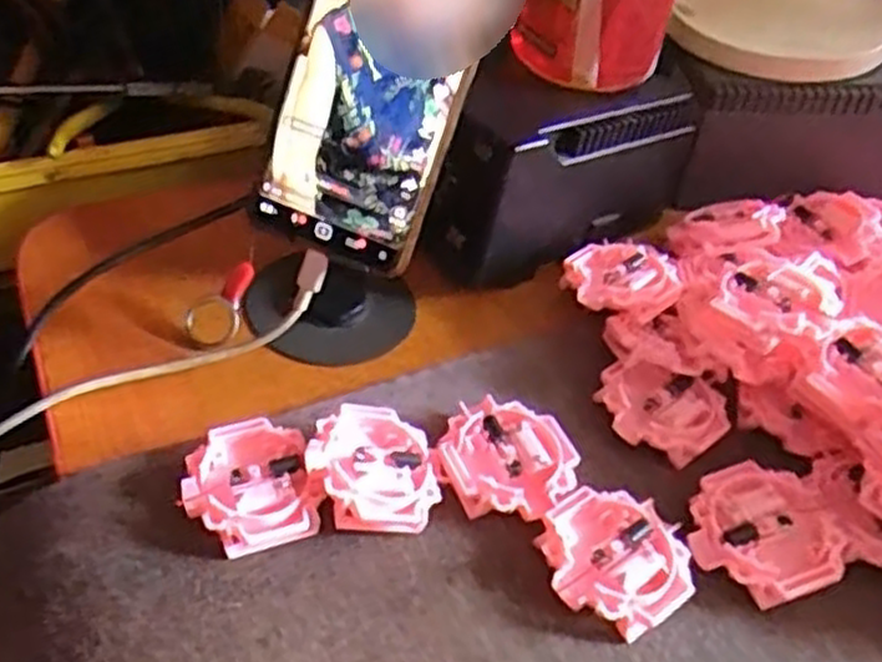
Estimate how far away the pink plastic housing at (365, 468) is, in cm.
33.5
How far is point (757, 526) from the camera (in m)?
0.325
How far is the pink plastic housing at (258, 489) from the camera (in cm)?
32.7
